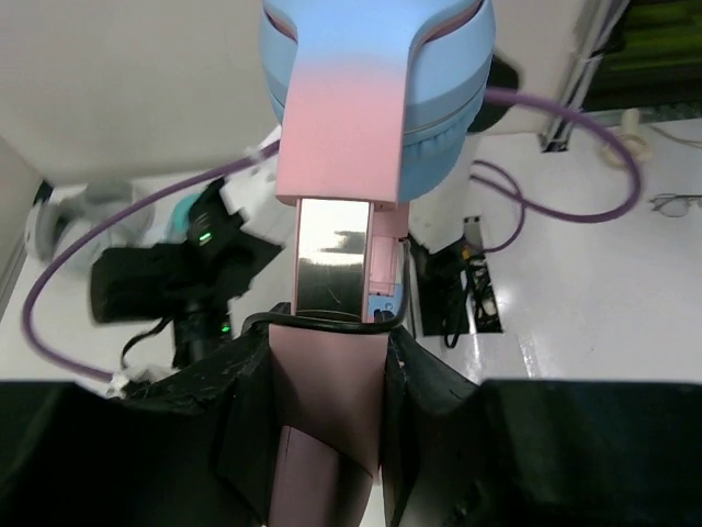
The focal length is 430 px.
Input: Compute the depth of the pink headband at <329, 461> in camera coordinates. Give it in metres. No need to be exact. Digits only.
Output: 0.11
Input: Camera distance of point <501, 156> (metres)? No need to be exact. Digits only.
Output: 0.81
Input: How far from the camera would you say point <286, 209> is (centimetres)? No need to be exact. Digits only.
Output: 36
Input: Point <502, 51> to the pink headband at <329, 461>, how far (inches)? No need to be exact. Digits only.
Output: 29
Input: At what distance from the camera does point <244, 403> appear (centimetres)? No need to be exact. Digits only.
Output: 7
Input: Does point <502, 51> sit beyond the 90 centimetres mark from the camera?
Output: no
